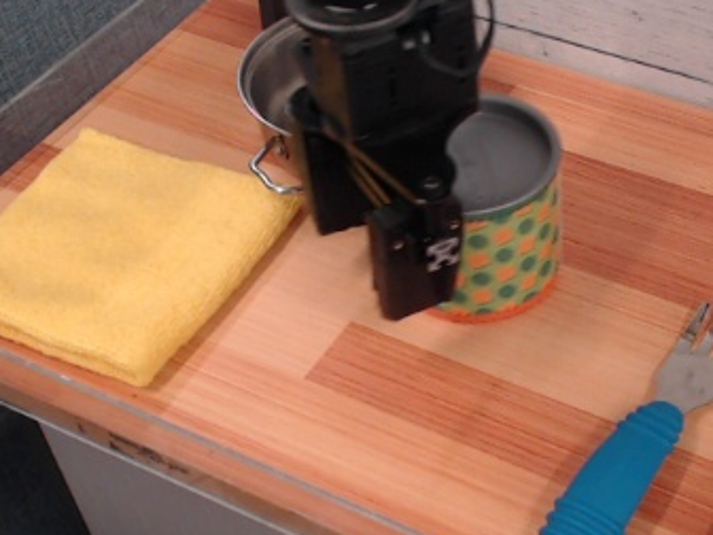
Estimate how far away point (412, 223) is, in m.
0.407
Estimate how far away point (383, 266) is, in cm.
42.0
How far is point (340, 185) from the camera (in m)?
0.473
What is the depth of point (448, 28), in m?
0.404
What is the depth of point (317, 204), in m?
0.474
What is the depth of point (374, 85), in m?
0.402
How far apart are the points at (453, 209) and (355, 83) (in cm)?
5.0
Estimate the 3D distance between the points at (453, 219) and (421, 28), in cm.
6.1
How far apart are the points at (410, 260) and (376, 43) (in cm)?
7.0
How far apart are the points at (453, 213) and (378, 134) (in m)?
0.034
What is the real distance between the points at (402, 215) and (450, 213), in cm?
1.7
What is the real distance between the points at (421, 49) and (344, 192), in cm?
8.9
